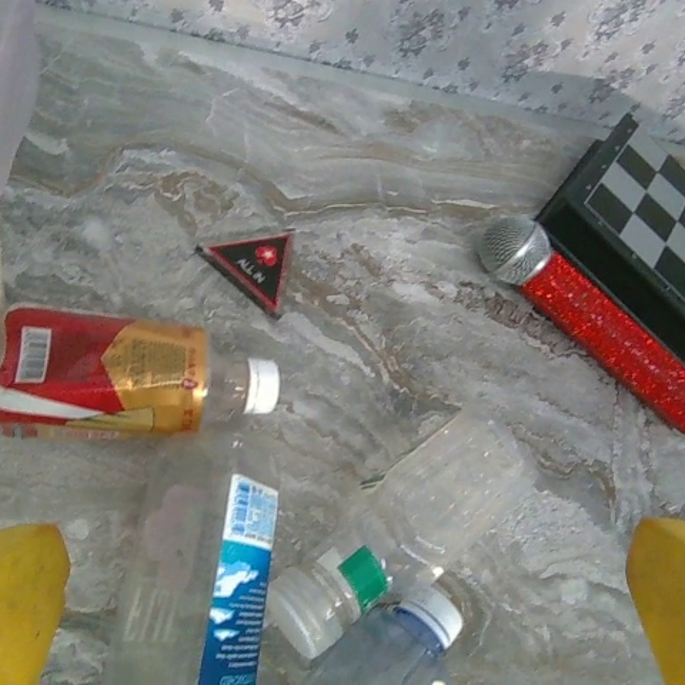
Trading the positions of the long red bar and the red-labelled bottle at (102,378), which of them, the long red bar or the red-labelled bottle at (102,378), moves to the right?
The red-labelled bottle
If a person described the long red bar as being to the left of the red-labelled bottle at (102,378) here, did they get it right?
No
